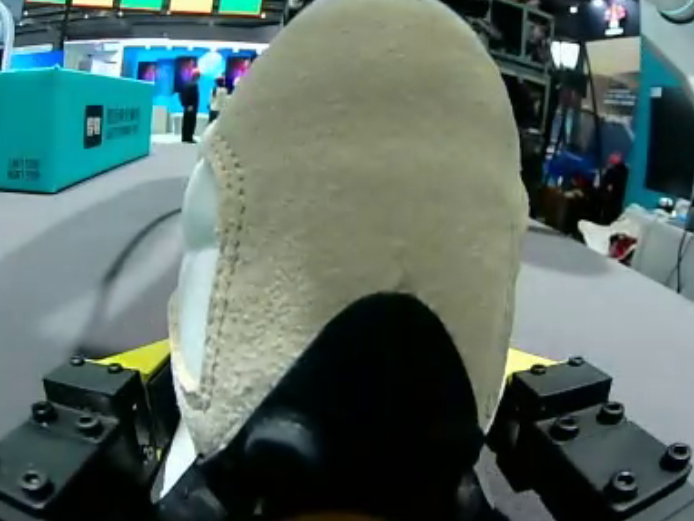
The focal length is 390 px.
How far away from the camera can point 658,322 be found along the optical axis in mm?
217

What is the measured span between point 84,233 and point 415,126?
29.2cm

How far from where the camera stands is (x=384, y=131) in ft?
0.203

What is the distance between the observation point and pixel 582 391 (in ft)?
0.229

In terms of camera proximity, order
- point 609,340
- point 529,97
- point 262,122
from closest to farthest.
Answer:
1. point 262,122
2. point 609,340
3. point 529,97

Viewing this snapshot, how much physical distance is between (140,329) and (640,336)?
0.957ft

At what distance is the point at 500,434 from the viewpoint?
0.083 m

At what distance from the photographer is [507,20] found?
2114 millimetres

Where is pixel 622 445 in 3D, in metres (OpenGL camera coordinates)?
(0.051, -0.037, -0.052)

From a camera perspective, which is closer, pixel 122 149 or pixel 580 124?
pixel 122 149

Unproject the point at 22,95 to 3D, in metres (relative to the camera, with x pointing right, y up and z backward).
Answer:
(-0.357, 0.163, -0.278)

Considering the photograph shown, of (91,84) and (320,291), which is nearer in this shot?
(320,291)

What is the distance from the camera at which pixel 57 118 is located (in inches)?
12.12

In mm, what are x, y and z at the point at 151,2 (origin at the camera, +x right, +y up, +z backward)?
(-2758, 3472, -3939)

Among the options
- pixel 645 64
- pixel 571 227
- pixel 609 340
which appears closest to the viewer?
pixel 609 340

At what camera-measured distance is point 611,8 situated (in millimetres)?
2571

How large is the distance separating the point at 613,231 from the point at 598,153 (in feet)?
4.092

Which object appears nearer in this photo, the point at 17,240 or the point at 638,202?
the point at 17,240

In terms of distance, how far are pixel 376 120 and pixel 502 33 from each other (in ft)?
9.122

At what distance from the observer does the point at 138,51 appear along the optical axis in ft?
13.317

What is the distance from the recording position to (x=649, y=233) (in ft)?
2.878

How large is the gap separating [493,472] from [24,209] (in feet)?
1.352
